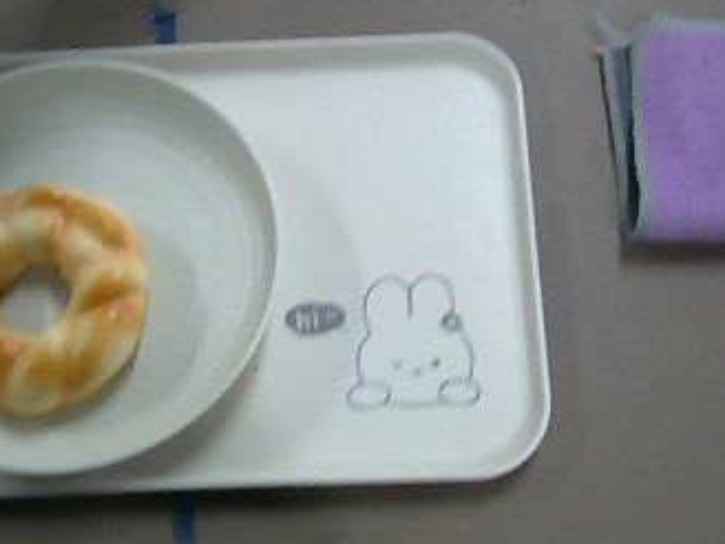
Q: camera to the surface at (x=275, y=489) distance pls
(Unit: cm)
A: 44.9
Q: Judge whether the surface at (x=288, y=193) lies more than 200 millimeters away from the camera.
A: yes
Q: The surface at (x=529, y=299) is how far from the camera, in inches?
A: 18.8
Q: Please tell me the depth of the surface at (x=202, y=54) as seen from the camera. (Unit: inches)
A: 20.7
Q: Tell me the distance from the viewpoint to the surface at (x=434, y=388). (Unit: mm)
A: 464
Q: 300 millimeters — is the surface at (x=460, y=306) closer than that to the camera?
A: no
